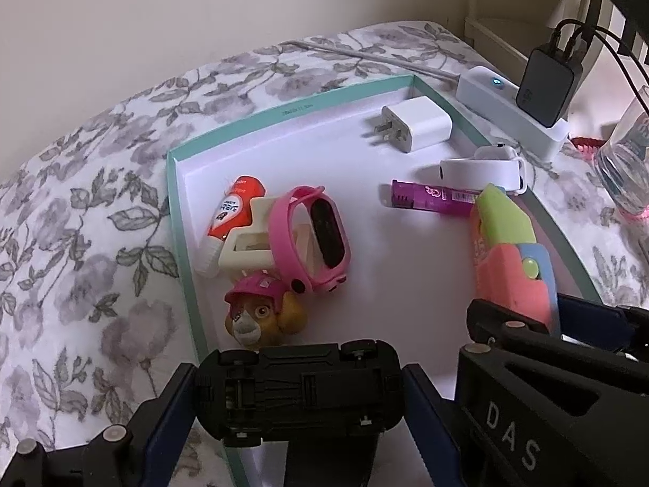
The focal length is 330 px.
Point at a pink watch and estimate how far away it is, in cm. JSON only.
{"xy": [323, 212], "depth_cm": 19.2}
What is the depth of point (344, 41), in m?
0.336
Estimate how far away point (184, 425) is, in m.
0.091
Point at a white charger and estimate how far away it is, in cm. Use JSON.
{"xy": [414, 123], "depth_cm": 21.1}
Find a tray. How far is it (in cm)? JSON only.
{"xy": [408, 289], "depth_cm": 18.8}
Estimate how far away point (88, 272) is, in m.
0.242
